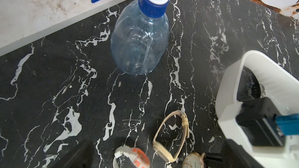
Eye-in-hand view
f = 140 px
With respect to the gripper tips, the lateral displacement of the blue plug at pixel <292, 125> is 103 mm to the right.
In the end effector frame, the vertical misalignment between the approach axis and the blue plug at pixel <292, 125> is 5 mm up.
Only counting the approach direction, the blue plug at pixel <292, 125> is forward of the fingertip plane by 13 mm.
